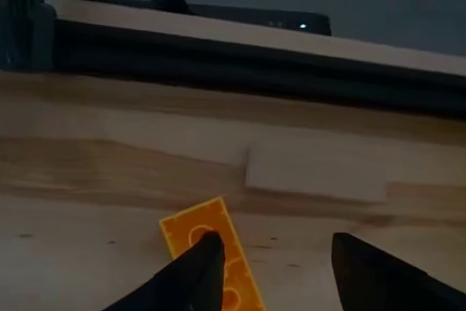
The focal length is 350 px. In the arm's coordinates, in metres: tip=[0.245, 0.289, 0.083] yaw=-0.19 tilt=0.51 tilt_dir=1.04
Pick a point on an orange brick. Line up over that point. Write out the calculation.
Orange brick: pixel (243, 292)
Spot straight below the gripper: (241, 244)
Offset right in the picture: about -0.002 m
Offset up in the picture: about -0.023 m
Picture right, in the arm's axes = (cos(yaw), sin(yaw)) = (cos(-0.19), sin(-0.19)) = (0.982, -0.189)
Picture up, in the arm's axes = (-sin(yaw), cos(yaw)) = (0.189, 0.982)
Move = offset right * picture right + offset up * picture up = -0.002 * (0.982, -0.189) + (-0.023) * (0.189, 0.982) = (-0.006, -0.022) m
New position = tip + move = (0.245, 0.289) + (-0.006, -0.022) = (0.239, 0.267) m
Distance to move = sqrt((-0.006)^2 + (-0.022)^2) = 0.023 m
Already lined up (within 0.02 m)? 0.023 >= 0.02, so no
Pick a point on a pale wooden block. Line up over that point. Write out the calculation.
Pale wooden block: pixel (315, 175)
Spot straight below the gripper: (241, 244)
Offset right in the picture: about 0.038 m
Offset up in the picture: about 0.037 m
Picture right, in the arm's axes = (cos(yaw), sin(yaw)) = (cos(-0.19), sin(-0.19)) = (0.982, -0.189)
Picture up, in the arm's axes = (-sin(yaw), cos(yaw)) = (0.189, 0.982)
Move = offset right * picture right + offset up * picture up = 0.038 * (0.982, -0.189) + 0.037 * (0.189, 0.982) = (0.044, 0.029) m
New position = tip + move = (0.245, 0.289) + (0.044, 0.029) = (0.289, 0.318) m
Distance to move = sqrt(0.044^2 + 0.029^2) = 0.053 m
Already lined up (within 0.02 m)? 0.053 >= 0.02, so no
